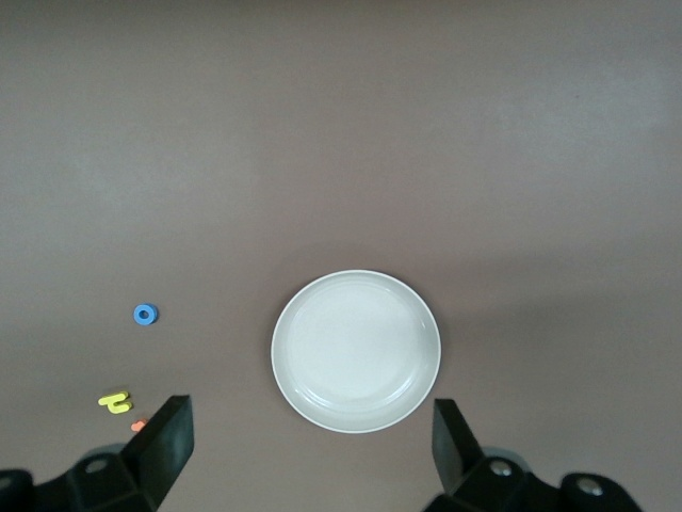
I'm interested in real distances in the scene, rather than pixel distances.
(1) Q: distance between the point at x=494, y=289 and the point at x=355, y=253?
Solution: 18 cm.
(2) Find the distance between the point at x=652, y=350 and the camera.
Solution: 51 cm.
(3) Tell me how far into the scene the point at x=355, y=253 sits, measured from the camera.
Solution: 49 cm.
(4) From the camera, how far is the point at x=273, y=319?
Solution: 50 cm.
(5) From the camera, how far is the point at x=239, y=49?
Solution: 46 cm.
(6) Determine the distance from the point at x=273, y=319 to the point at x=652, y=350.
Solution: 48 cm.
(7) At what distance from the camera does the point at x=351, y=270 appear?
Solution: 48 cm.
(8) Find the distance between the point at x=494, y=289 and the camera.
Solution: 50 cm.
